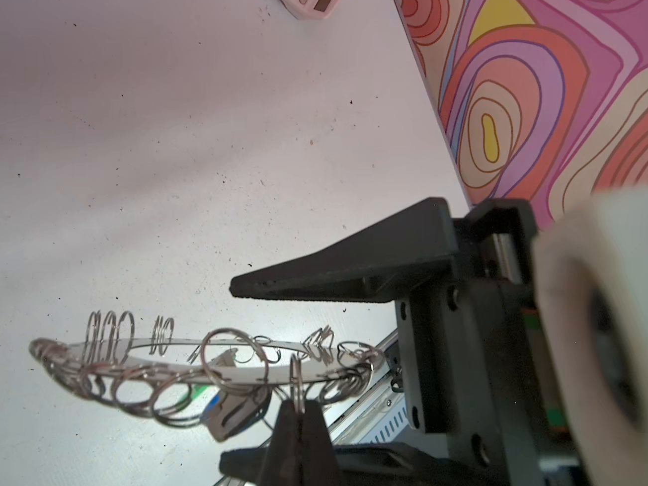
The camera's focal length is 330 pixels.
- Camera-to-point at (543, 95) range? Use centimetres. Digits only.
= 61.8
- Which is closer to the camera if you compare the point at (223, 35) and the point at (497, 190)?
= point at (223, 35)
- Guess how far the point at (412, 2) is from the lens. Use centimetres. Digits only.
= 72.6
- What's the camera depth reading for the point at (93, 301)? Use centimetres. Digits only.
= 34.6
